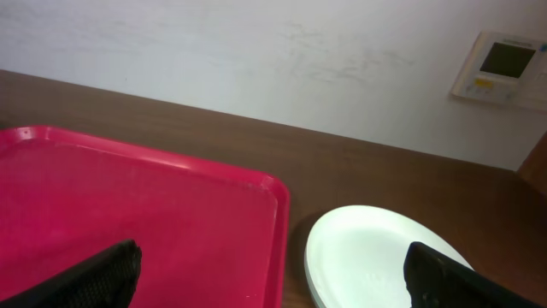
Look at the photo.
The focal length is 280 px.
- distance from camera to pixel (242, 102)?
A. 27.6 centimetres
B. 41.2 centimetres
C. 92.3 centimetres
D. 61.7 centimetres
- D. 61.7 centimetres
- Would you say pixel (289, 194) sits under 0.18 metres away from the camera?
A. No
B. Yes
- A. No
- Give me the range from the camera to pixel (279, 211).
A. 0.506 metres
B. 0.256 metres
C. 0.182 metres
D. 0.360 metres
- D. 0.360 metres
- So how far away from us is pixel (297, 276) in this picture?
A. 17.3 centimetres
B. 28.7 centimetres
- B. 28.7 centimetres
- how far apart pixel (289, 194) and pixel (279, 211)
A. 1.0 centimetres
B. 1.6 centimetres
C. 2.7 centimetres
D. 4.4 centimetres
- C. 2.7 centimetres
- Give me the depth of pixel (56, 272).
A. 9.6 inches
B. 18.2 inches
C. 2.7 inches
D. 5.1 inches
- A. 9.6 inches
